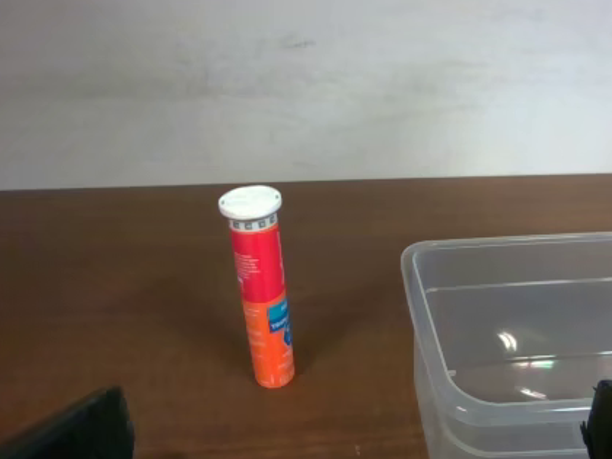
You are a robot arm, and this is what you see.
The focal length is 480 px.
end effector approach distance the container at (555, 312): 199 mm.
measured depth of the white cap: 263 mm.
left/right shift for the white cap: Left by 62 mm.
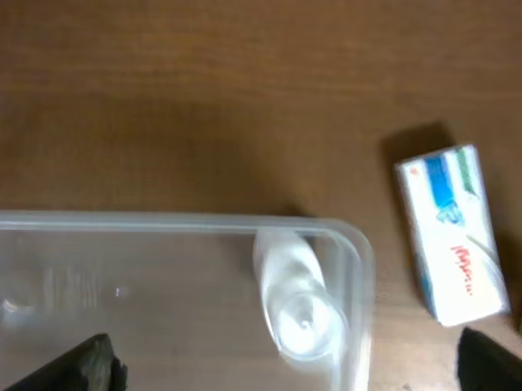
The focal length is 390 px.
end effector approach distance the box at (440, 177): 183 mm.
left/right shift for the box at (440, 177): Right by 116 mm.
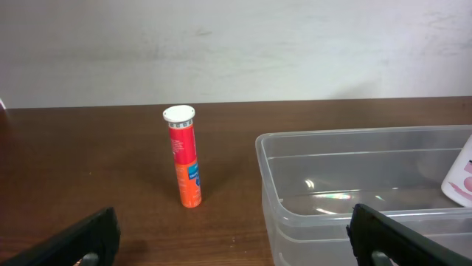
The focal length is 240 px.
end effector approach distance the white cap: 174 mm.
left/right shift for the white cap: Left by 64 mm.
